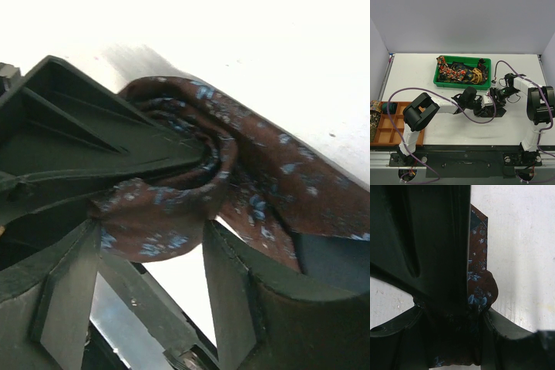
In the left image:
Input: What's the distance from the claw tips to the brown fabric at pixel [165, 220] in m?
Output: 0.012
